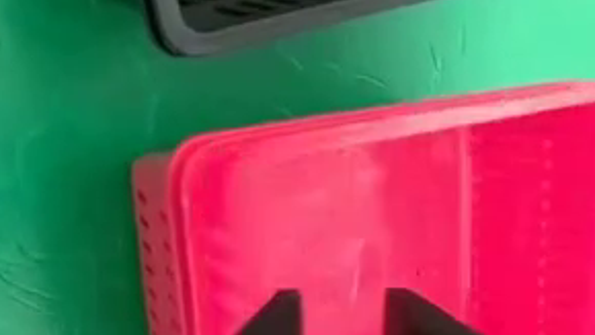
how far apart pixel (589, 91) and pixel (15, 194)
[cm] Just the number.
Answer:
15.4
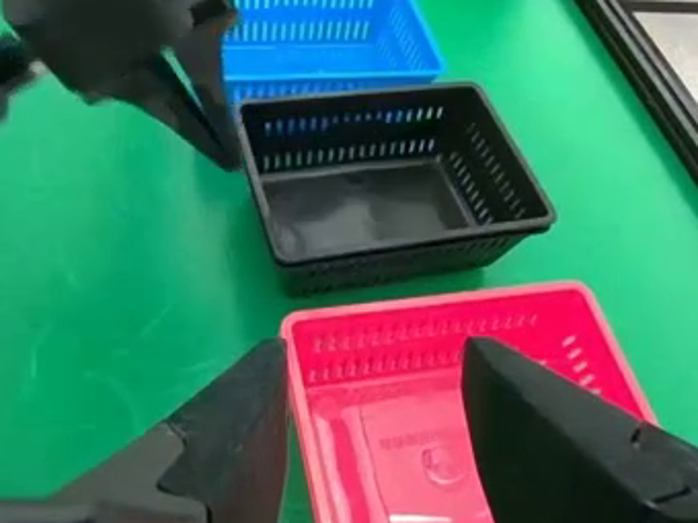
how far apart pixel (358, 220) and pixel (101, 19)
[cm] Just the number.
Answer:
21.2
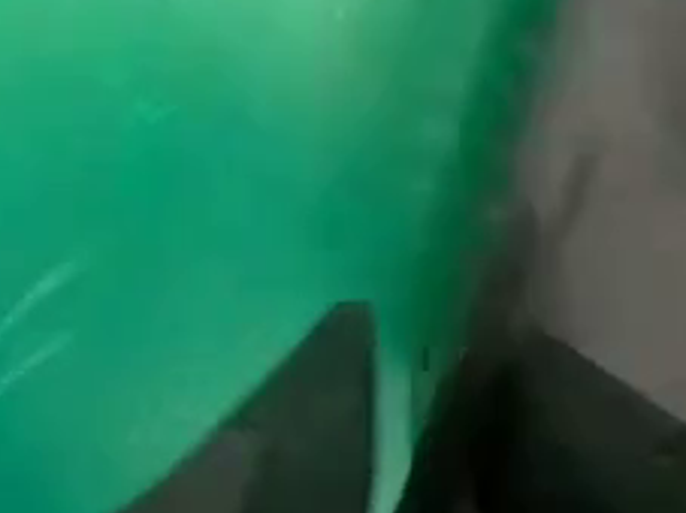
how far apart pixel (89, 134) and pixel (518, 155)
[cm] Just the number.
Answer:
5.5
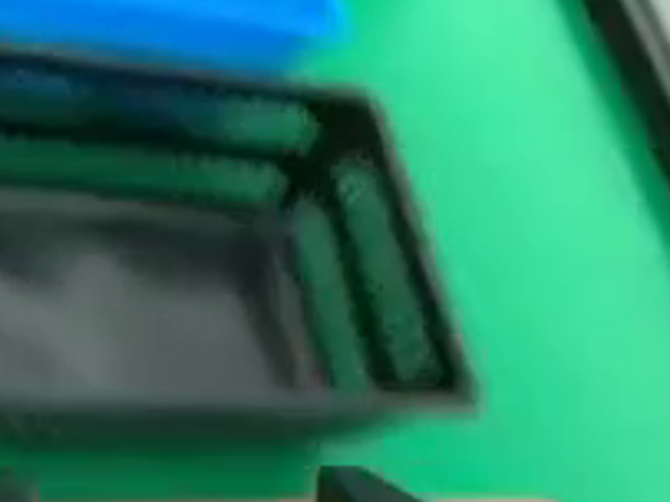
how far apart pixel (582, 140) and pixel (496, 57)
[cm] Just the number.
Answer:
4.9
